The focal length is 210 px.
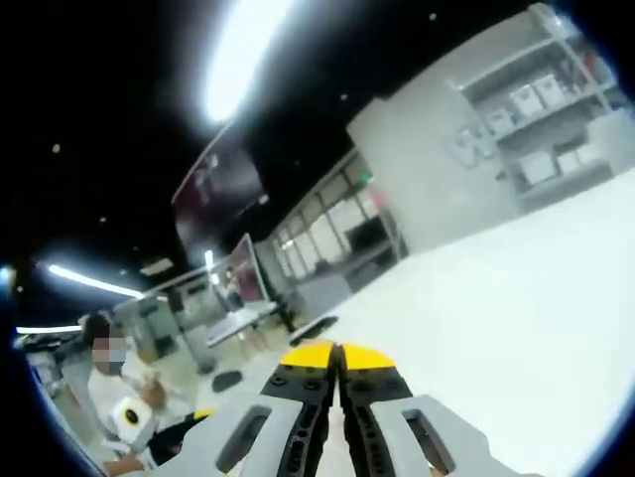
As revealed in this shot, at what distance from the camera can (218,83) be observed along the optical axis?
3.451 feet

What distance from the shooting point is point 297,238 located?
5.42 m

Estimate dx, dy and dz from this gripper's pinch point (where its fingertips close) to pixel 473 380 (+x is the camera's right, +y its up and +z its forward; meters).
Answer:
(0.161, -0.105, 0.046)

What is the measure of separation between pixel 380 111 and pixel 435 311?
2898 millimetres

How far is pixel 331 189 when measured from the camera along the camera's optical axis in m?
4.34

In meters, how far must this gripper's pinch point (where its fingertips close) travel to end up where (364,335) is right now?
0.37

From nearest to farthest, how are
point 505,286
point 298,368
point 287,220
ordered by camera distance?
point 298,368, point 505,286, point 287,220

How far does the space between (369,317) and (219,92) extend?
180.9 centimetres

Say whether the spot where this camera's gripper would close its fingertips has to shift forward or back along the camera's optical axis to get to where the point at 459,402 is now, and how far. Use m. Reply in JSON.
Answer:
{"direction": "forward", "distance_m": 0.026}

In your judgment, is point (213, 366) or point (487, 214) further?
point (213, 366)

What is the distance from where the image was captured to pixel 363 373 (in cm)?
7.6

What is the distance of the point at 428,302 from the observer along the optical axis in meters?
0.47

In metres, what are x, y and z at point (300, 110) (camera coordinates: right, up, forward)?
(-0.393, 1.700, 2.202)

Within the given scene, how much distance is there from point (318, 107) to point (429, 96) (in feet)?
4.71

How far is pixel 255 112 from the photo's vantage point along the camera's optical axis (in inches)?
75.58

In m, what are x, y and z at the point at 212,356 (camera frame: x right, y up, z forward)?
(-2.053, -1.873, 2.866)

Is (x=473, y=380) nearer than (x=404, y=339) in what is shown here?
Yes

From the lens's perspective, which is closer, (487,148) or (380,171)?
(487,148)

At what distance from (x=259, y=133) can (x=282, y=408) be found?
2882 mm

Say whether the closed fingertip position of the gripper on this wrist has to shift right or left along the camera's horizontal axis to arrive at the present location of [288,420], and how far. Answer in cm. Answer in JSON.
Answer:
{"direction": "left", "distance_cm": 2.4}

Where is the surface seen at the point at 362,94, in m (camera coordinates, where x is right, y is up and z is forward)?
(0.406, 2.006, 2.220)

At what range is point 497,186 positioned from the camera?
1.78 m

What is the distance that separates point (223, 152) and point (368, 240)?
9.623ft

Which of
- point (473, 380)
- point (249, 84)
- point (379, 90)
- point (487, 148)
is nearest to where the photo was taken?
point (473, 380)

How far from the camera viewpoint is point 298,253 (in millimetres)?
5532

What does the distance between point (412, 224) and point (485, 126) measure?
5.116 ft

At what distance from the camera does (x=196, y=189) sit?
703mm
